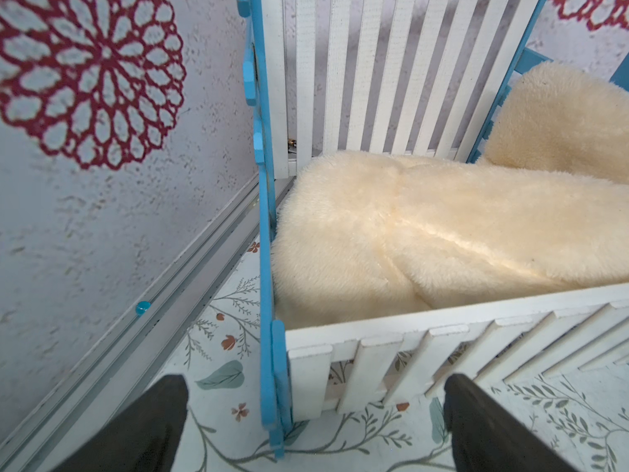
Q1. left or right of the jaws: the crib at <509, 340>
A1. Right!

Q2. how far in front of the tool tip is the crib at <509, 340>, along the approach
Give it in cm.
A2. Around 4.1 centimetres to go.

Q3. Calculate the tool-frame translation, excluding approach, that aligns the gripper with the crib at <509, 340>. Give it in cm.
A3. Move 9.5 centimetres to the right and 2.3 centimetres down.

